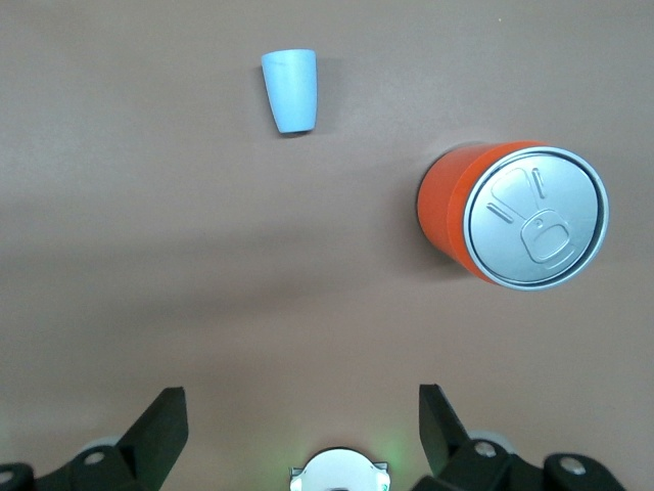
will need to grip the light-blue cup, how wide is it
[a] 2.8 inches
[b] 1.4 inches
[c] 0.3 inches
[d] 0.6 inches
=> a
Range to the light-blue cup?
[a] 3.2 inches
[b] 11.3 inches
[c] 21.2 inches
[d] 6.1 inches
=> c
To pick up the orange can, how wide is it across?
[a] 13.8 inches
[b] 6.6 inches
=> b
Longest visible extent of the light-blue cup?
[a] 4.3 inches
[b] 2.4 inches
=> a
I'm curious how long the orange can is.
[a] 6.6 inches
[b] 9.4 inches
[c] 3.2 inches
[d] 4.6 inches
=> b
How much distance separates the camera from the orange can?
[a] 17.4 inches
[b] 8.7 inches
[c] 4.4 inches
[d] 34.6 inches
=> a
